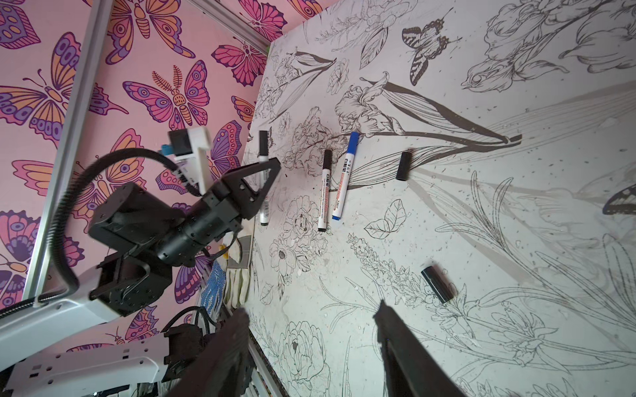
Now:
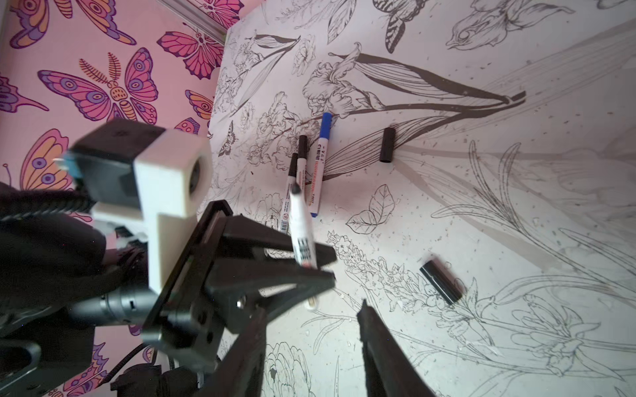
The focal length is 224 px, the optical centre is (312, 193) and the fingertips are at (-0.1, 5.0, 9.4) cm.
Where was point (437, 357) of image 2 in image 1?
[429, 343]
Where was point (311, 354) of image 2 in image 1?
[327, 332]
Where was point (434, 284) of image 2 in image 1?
[432, 285]
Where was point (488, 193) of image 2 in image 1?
[483, 216]
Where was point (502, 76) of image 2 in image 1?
[504, 119]
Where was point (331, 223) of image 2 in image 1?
[351, 227]
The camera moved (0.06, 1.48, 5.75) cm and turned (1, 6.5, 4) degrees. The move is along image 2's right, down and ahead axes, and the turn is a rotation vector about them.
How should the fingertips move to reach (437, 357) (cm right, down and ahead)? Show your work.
In image 1: (429, 343)
Lens distortion: small
Without the rotation = (429, 343) rotated by (-1, -6.5, -4) degrees = (409, 333)
Disparity in x = 409 - 437 = -28 px
Pixels from centre = 409 - 312 = 97 px
Depth = (focal length * move right - pixels from centre * move ahead) / disparity = (224 * 0.06 - 97 * 5.75) / (-28) = (13.44 - 557.75) / (-28) = -544.31 / (-28) = 19.4 cm
Right of the camera ~ 10.9 cm
Down from the camera ~ 13.3 cm
Offset = (right, down, depth) - fingertips = (10.9, 13.3, 19.4) - (-0.1, 5.0, 9.4) = (11.0, 8.3, 10.0) cm
Would closing now pinch that exact spot? no
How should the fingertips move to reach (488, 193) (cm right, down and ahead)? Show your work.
In image 1: (483, 216)
Lens distortion: small
Without the rotation = (483, 216) rotated by (-1, -6.5, -4) degrees = (447, 208)
Disparity in x = 447 - 488 = -41 px
Pixels from centre = 447 - 312 = 135 px
Depth = (focal length * move right - pixels from centre * move ahead) / disparity = (224 * 0.06 - 135 * 5.75) / (-41) = (13.44 - 776.25) / (-41) = -762.81 / (-41) = 18.6 cm
Right of the camera = (x - centre x) * depth / focal length = (488 - 312) * 18.6 / 224 = 14.6 cm
Down from the camera = (y - centre y) * depth / focal length = (193 - 193) * 18.6 / 224 = 0.0 cm
Offset = (right, down, depth) - fingertips = (14.6, 0.0, 18.6) - (-0.1, 5.0, 9.4) = (14.7, -5.0, 9.2) cm
Would closing now pinch that exact spot? no
